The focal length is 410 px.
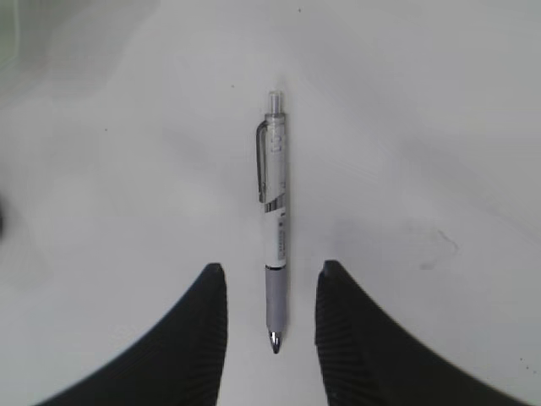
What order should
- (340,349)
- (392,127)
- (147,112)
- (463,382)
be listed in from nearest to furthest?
(463,382)
(340,349)
(392,127)
(147,112)

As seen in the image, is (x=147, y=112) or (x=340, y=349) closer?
(x=340, y=349)

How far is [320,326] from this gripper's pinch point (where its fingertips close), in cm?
2.2

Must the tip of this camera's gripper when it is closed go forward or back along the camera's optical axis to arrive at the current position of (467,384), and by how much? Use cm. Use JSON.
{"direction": "back", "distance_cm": 5.7}

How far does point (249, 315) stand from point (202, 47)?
6.10 inches

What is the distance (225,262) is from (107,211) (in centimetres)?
7.7

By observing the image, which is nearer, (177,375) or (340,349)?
(177,375)

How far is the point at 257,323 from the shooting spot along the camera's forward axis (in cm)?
25.0

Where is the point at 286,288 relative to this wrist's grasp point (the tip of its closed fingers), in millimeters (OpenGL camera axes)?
(10, -33, -119)

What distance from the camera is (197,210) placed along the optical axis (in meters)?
0.239

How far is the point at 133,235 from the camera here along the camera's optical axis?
0.821ft

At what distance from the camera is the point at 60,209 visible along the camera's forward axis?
255mm

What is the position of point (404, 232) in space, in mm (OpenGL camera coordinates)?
(70, -24, -221)

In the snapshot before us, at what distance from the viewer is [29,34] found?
231 mm

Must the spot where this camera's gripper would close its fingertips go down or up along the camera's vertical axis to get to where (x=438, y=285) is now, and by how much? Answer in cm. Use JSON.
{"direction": "down", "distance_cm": 2.8}

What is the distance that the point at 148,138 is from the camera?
233mm

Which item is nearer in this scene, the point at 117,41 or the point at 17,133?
the point at 117,41

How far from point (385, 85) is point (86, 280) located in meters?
0.213

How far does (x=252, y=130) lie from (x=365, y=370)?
0.544 feet

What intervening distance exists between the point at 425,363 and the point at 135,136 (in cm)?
20.2

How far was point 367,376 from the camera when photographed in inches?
2.66

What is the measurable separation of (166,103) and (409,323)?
181mm

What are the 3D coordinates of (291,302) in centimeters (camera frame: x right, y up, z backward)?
(1.1, -6.7, -24.2)

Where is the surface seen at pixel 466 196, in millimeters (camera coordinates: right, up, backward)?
(98, -5, -212)

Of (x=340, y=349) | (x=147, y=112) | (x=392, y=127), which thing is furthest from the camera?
(x=147, y=112)

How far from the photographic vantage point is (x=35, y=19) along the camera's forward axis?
0.749ft

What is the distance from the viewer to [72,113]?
9.37 inches
